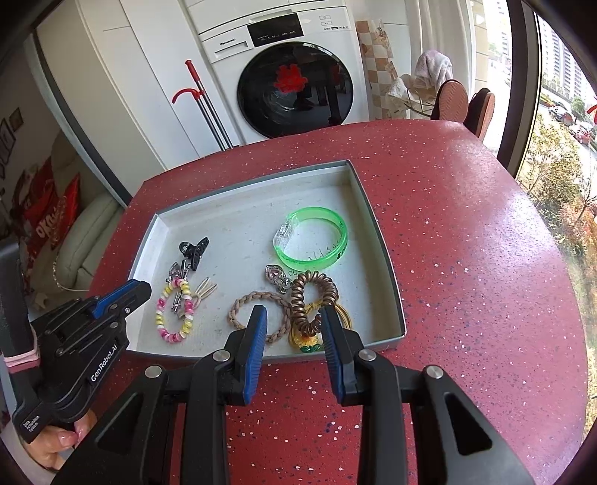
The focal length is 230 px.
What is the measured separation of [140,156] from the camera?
2.286 ft

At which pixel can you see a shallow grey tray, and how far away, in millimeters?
(388, 269), 169 millimeters

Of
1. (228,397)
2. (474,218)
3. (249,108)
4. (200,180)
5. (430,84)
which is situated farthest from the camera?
(249,108)

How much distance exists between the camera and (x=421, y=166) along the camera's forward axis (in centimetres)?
26.9

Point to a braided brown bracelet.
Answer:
(258,300)

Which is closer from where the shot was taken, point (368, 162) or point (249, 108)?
point (368, 162)

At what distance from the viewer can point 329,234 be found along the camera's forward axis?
235 mm

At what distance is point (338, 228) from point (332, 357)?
0.166 m

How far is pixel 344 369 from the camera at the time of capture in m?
0.072

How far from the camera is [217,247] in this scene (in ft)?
0.875

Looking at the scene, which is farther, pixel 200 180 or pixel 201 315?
pixel 200 180

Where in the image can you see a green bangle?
[313,239]

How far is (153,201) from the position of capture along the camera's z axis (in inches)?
15.93

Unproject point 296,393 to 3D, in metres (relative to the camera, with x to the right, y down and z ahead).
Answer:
(0.004, 0.111, 0.160)

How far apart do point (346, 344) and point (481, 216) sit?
9.78 inches

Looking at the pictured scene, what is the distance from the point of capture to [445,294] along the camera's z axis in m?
0.172

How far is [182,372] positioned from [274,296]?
0.135 metres

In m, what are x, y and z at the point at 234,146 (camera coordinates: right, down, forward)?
(-0.279, -0.528, 1.005)

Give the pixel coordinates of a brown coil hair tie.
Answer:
(313,299)

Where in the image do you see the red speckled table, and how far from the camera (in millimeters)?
(466, 243), 191 millimeters

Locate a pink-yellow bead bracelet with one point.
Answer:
(175, 313)

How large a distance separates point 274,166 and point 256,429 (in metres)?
0.346

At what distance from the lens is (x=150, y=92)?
24.98 inches
